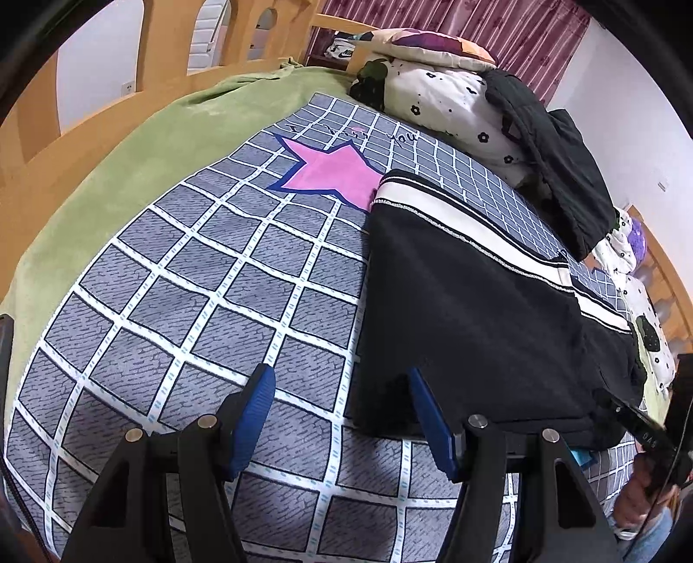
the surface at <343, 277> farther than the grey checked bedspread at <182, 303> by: 0.059 m
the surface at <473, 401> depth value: 0.141 m
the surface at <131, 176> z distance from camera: 0.168 m
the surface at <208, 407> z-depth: 0.105 m
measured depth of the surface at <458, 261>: 0.210 m
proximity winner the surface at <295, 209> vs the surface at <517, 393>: The surface at <517, 393>
